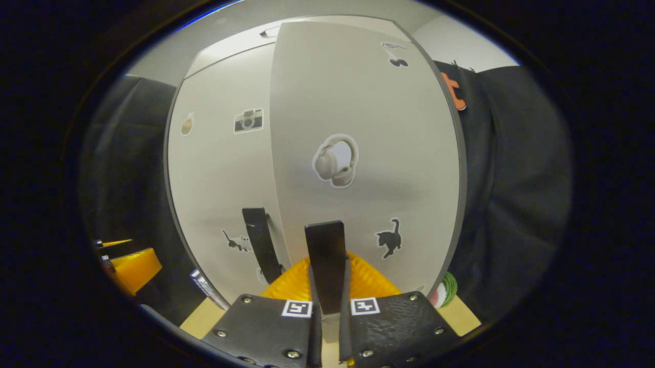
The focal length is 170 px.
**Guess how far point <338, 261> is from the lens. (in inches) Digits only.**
4.7

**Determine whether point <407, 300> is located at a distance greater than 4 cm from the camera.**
yes

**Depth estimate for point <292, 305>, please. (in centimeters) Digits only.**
6.0

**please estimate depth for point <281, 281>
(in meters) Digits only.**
0.093

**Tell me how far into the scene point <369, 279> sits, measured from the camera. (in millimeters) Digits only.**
94

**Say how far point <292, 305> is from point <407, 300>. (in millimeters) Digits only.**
58

